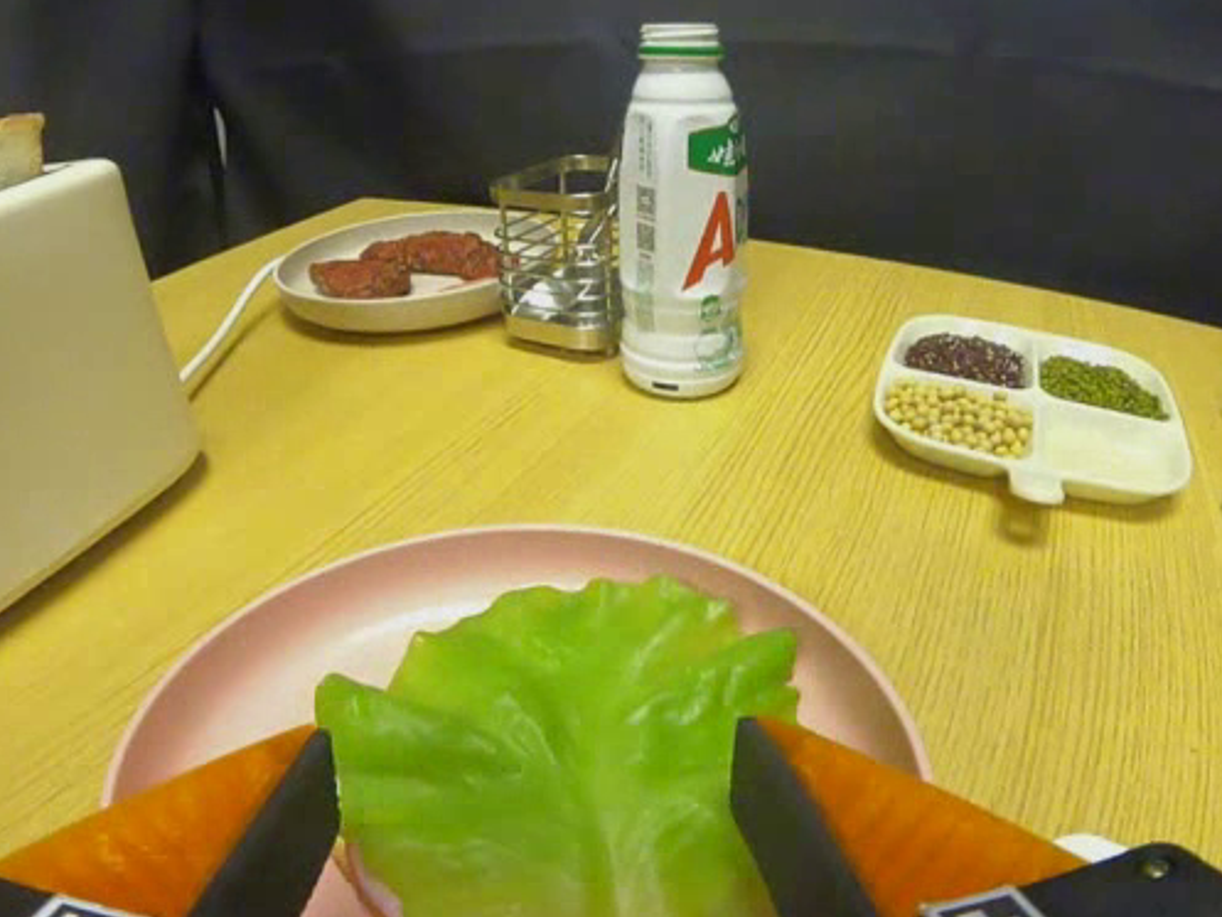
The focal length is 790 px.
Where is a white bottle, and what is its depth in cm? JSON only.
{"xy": [682, 220], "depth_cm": 34.0}
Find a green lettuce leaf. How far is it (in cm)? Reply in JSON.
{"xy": [559, 797], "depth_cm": 13.8}
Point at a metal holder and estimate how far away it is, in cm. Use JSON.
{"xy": [559, 251], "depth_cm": 42.1}
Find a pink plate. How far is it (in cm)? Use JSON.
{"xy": [229, 684], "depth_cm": 20.8}
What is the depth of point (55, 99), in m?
0.656
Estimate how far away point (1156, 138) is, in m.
0.442
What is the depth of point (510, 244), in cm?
43.1
